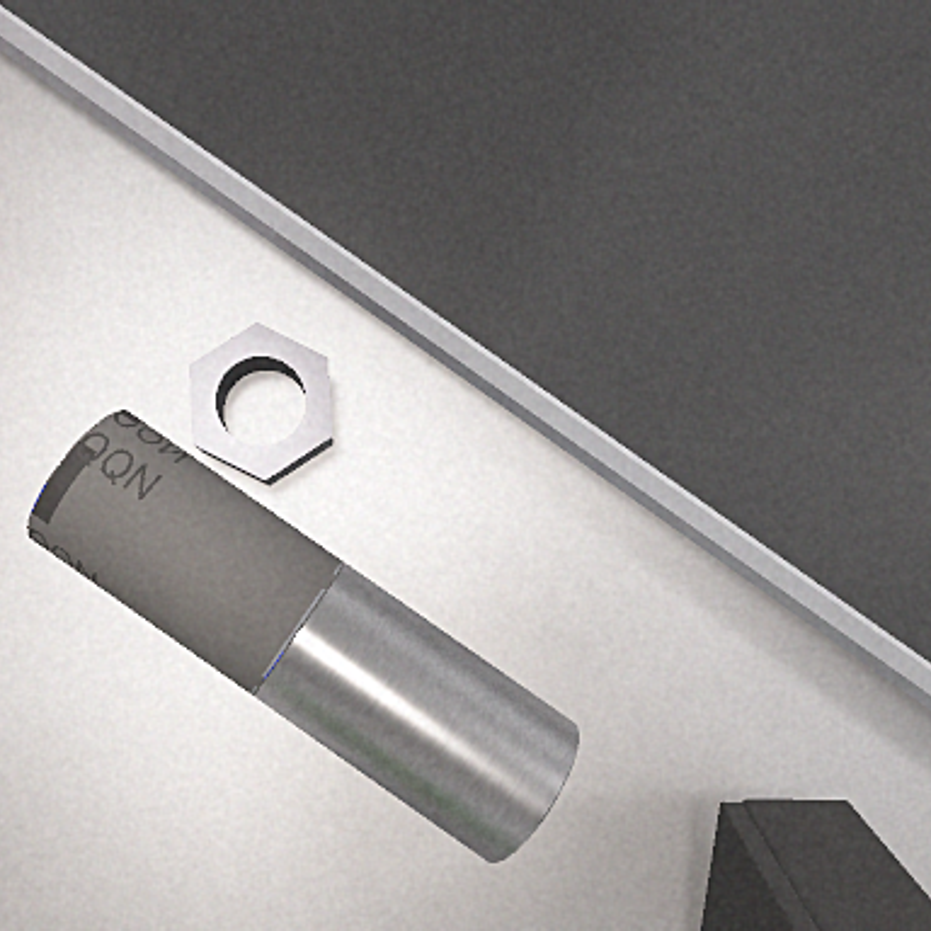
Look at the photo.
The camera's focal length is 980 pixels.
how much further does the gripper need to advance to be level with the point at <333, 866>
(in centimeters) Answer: About 0.6 cm along the axis.
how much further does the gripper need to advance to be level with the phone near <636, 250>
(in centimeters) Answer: About 2.2 cm along the axis.
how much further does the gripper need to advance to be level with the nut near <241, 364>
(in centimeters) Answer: About 2.0 cm along the axis.
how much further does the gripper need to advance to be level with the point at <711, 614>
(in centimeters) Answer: About 1.6 cm along the axis.
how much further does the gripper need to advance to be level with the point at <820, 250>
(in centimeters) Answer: About 2.2 cm along the axis.
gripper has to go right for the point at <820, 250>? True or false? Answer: True
